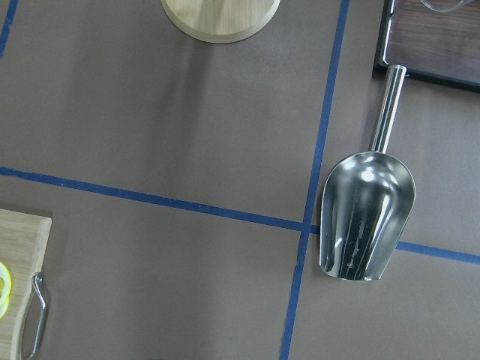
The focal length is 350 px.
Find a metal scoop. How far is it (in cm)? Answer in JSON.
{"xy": [369, 191], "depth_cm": 36.7}
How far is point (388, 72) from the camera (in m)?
0.38
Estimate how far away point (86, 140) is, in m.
0.41
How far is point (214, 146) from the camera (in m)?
0.41
